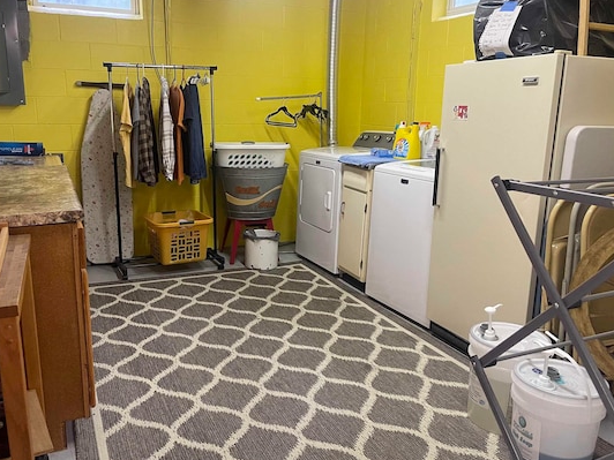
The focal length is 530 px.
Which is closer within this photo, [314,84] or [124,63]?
[124,63]

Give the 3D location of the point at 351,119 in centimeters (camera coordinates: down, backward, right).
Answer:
(-99, -480, 40)

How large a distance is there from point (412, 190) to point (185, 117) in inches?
66.5

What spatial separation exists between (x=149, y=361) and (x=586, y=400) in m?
1.86

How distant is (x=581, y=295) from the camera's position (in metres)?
1.33

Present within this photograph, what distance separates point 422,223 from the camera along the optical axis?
296cm

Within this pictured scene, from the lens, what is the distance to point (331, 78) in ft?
14.7

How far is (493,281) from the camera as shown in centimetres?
251

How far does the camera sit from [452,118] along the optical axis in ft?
8.76

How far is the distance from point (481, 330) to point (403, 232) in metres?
1.06

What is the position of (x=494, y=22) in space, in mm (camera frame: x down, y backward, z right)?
(-954, -2488, 859)

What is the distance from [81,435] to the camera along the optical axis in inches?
78.4

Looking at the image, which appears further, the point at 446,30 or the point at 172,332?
the point at 446,30

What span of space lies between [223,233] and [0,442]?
321cm

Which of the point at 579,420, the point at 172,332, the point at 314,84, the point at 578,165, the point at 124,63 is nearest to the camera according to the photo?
the point at 579,420

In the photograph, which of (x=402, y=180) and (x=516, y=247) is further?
(x=402, y=180)

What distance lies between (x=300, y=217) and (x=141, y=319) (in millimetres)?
1666

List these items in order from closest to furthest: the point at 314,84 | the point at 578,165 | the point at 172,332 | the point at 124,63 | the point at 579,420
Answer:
the point at 579,420 < the point at 578,165 < the point at 172,332 < the point at 124,63 < the point at 314,84

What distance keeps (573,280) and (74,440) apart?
1.96 m

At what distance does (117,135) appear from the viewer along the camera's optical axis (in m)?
3.82

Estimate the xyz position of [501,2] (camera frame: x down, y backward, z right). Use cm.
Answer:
(-106, -253, 90)

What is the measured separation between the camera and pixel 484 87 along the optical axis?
247cm

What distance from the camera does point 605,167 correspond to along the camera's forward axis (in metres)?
2.28
